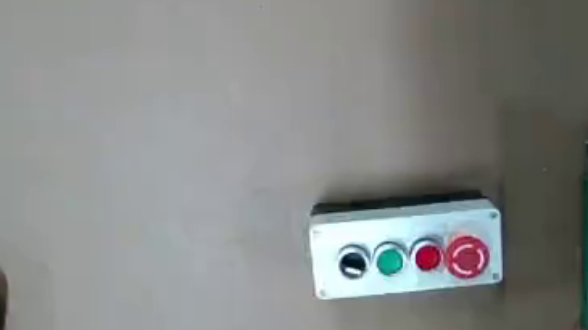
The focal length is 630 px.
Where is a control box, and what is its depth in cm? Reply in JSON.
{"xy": [427, 242], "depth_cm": 54.7}
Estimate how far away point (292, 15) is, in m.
0.586
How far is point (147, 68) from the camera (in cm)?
59.7
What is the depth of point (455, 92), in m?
0.598
